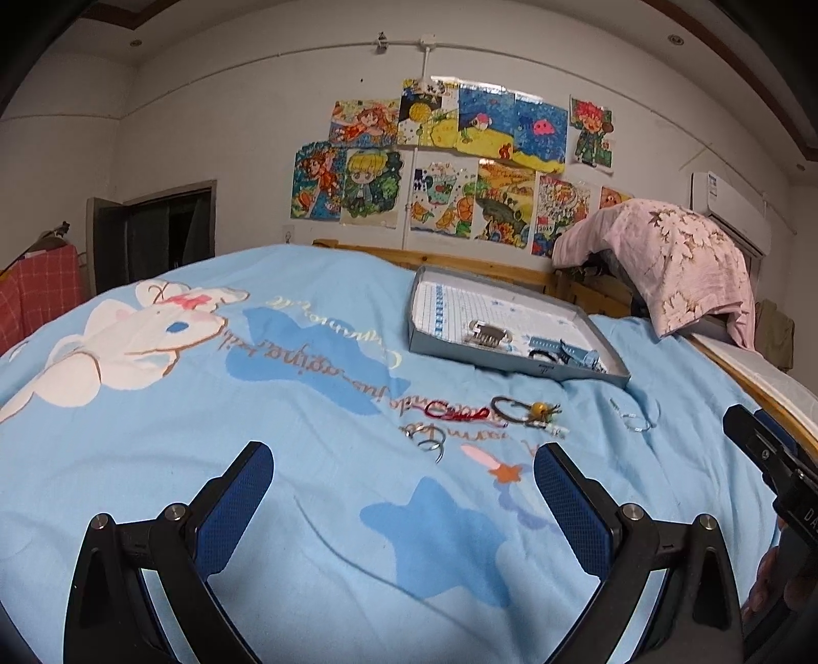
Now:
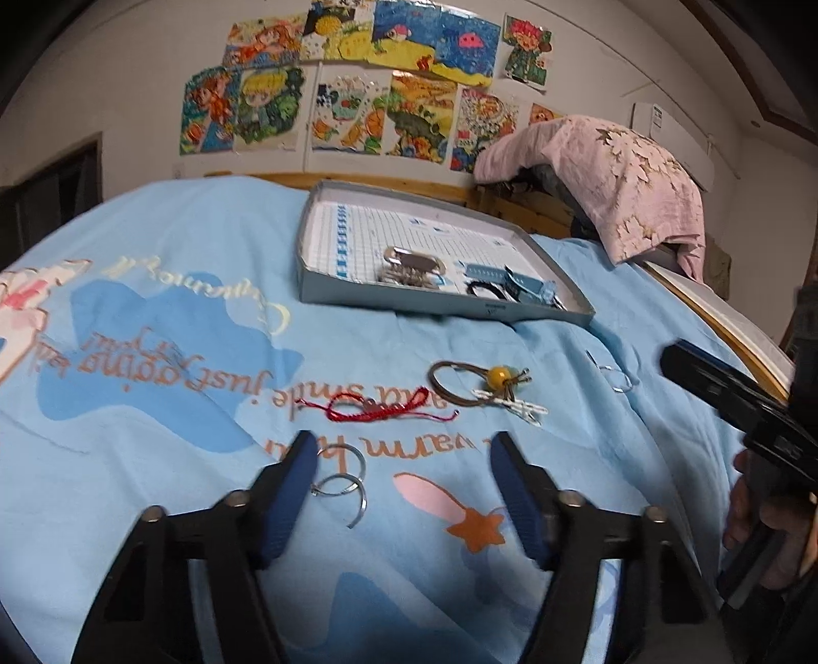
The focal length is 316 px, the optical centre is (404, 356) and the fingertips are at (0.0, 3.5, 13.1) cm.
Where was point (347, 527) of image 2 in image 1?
[430, 461]
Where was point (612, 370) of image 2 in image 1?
[635, 417]
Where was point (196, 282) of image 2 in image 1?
[337, 325]
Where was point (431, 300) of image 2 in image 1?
[500, 359]
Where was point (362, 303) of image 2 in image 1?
[452, 357]
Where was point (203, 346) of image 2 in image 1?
[344, 364]
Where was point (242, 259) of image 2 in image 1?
[369, 316]
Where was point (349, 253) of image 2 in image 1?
[445, 322]
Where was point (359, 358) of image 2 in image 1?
[446, 388]
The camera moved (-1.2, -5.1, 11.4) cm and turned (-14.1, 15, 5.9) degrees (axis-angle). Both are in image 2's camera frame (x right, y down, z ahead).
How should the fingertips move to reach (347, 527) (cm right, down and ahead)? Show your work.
Same point in image 1: (430, 461)
Lens distortion: too large to triangulate
Depth by eye ≈ 11.7 cm
Right of the camera ≈ -2.4 cm
Down from the camera ≈ 7.2 cm
From the fingertips = (right, down, depth) - fingertips = (-2.4, 7.2, 11.7) - (0.0, 3.5, 13.1) = (-2.4, 3.7, -1.4) cm
Would the fingertips close on that exact spot? no
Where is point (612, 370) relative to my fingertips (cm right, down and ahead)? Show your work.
Same point in image 1: (635, 417)
Lens distortion: too large to triangulate
Depth by eye ≈ 27.7 cm
Right of the camera ≈ 21.7 cm
Down from the camera ≈ 1.4 cm
From the fingertips = (right, down, depth) - fingertips = (21.7, 1.4, 27.7) - (0.0, 3.5, 13.1) = (21.7, -2.1, 14.6) cm
Would the fingertips close on that exact spot? no
